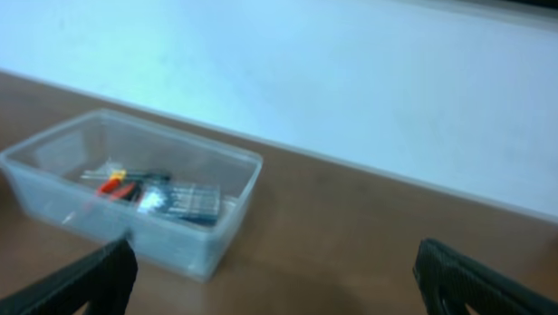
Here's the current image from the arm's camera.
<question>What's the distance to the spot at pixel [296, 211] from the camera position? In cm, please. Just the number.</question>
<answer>53.3</answer>
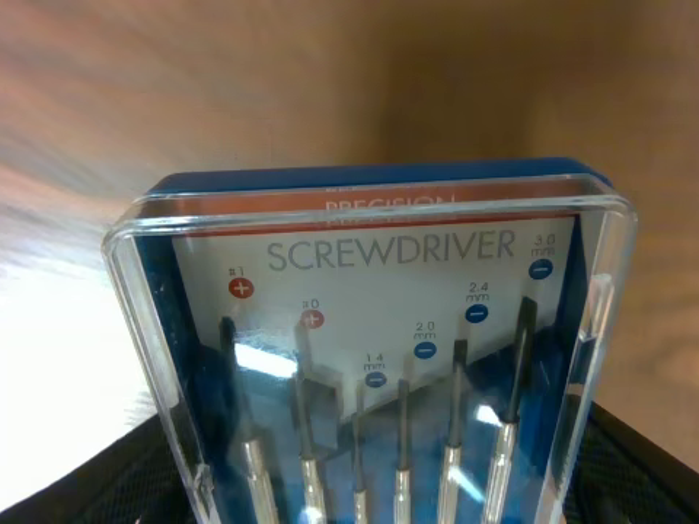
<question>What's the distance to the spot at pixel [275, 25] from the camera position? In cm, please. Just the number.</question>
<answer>16.0</answer>
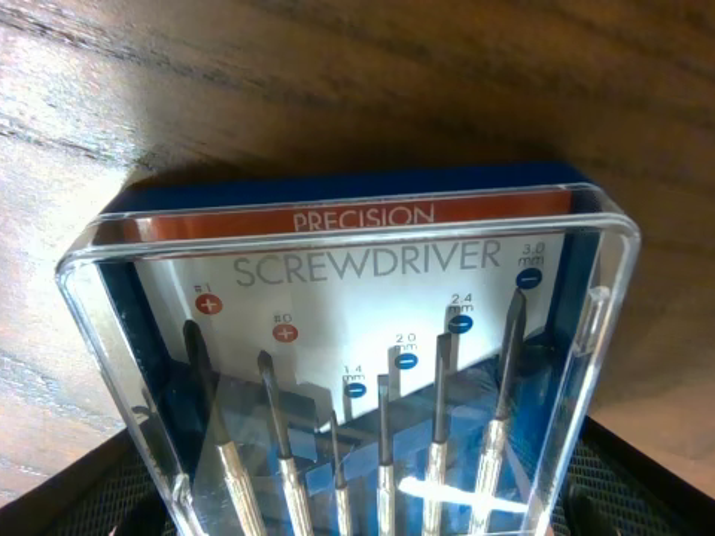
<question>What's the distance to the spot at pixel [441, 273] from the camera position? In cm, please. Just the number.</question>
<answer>6.3</answer>
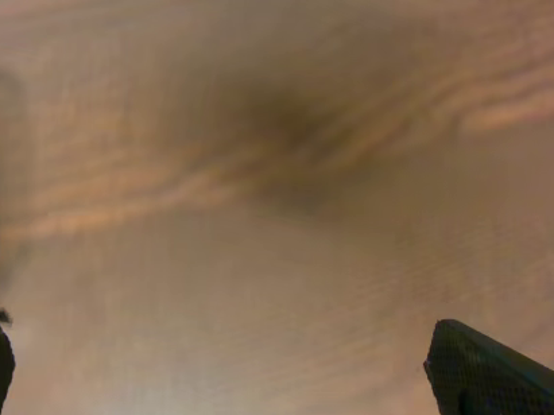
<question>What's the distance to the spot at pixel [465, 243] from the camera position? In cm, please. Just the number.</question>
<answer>33.9</answer>
